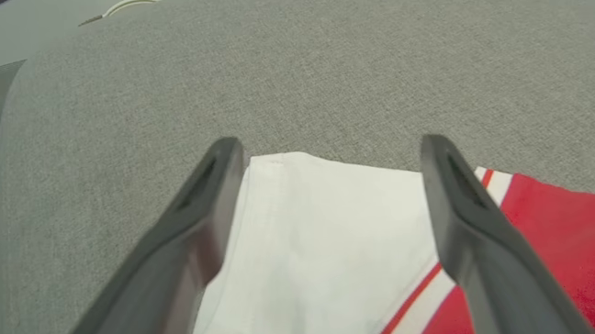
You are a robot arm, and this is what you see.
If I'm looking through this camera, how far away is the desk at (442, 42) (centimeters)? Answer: 31.0 cm
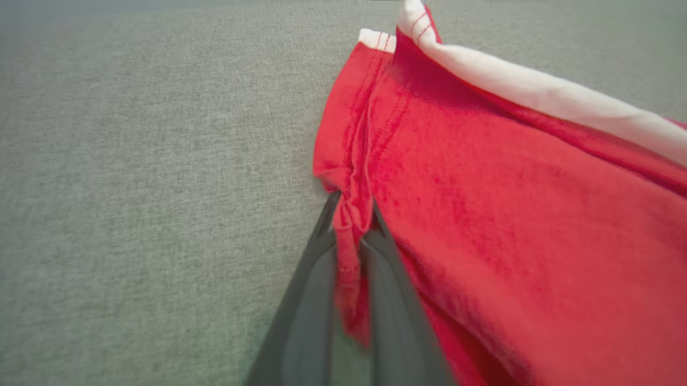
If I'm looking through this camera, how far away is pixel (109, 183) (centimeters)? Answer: 9.9 cm
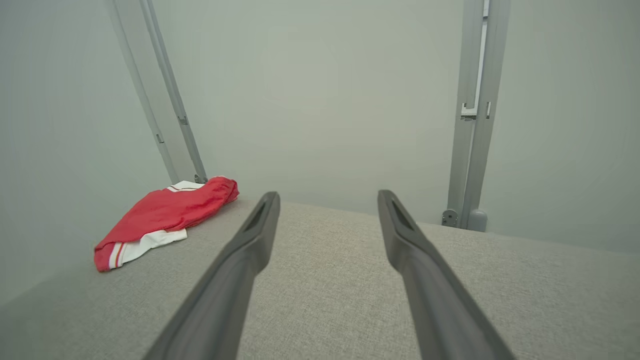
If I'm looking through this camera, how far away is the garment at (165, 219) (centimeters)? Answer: 42.3 cm
